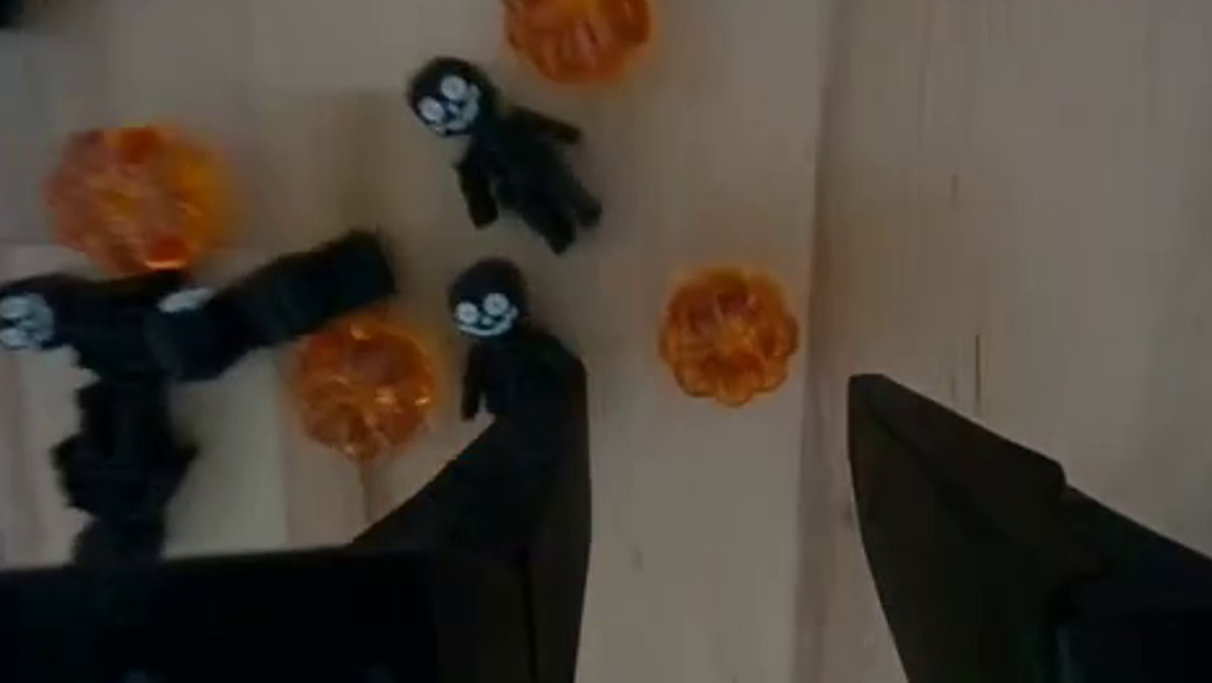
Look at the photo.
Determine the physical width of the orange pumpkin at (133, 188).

Around 0.025 meters.

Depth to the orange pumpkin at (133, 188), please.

Around 0.129 meters.

